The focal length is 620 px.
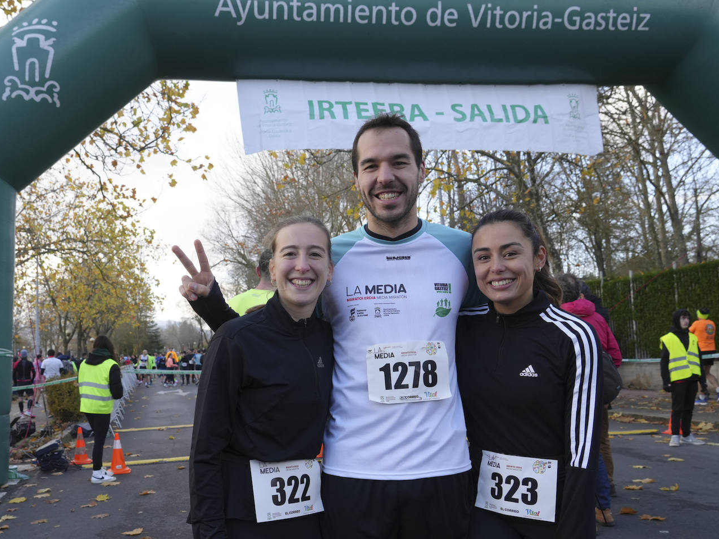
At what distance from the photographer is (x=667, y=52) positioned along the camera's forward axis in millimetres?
5653

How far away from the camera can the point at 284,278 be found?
2539 millimetres

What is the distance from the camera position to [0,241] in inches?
218

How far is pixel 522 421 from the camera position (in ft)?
8.08

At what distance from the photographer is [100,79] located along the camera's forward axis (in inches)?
204

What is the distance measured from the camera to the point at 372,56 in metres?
5.57

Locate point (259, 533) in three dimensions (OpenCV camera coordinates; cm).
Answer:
(-39, 102, 238)

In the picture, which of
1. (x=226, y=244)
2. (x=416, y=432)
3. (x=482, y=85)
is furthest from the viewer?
(x=226, y=244)

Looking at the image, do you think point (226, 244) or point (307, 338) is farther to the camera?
point (226, 244)

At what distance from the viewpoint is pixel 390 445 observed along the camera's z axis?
2.36m

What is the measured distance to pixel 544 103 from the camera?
591cm

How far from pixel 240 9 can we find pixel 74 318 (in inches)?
1786

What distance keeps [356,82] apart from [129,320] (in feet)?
125

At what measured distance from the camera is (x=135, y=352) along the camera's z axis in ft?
242

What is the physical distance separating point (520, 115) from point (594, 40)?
2.98 feet

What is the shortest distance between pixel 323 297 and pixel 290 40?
11.2ft

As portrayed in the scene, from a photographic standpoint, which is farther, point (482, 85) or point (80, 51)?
point (482, 85)

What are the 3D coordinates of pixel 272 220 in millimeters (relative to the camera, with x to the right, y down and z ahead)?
(-3901, -2198, 27709)

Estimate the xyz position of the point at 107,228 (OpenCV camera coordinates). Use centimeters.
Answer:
(-977, -158, 2410)

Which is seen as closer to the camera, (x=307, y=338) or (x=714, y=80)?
(x=307, y=338)

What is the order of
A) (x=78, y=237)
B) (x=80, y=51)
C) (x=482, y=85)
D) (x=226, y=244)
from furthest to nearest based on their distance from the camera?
(x=226, y=244) > (x=78, y=237) > (x=482, y=85) > (x=80, y=51)

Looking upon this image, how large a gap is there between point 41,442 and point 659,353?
14330 mm

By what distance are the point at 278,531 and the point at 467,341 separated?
1.09m
